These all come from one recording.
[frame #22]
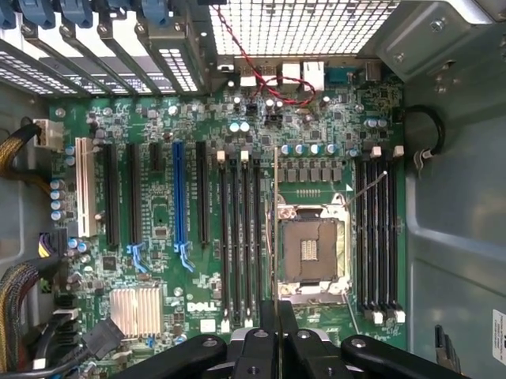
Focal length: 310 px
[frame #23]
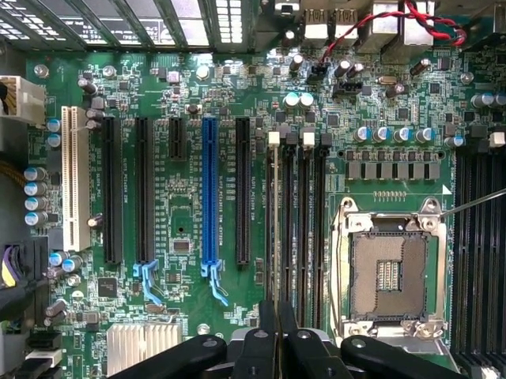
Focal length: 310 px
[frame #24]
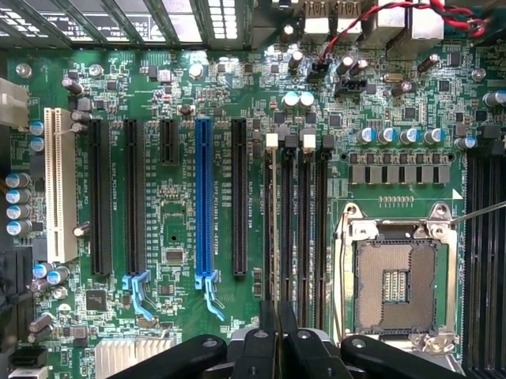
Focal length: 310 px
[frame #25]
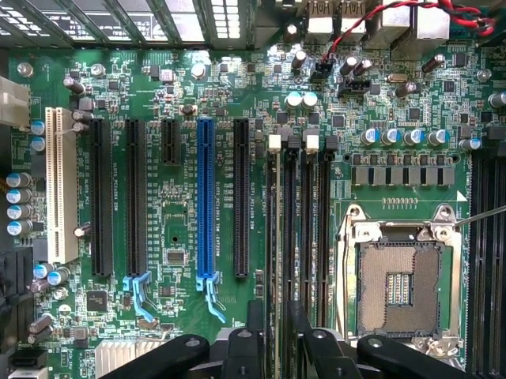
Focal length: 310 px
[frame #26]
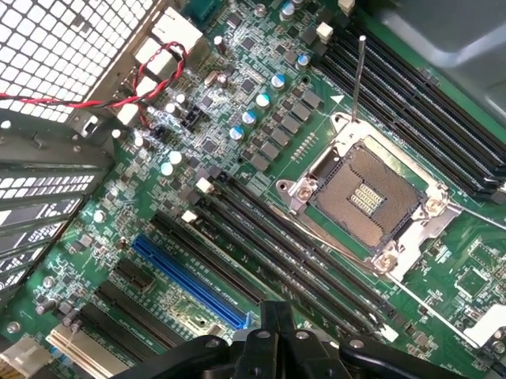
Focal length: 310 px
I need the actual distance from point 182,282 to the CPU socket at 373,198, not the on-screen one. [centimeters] Around 13.7 cm.
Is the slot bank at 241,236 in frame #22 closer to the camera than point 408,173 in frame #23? No.
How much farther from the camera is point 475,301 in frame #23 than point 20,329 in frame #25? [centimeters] 2.7 cm.
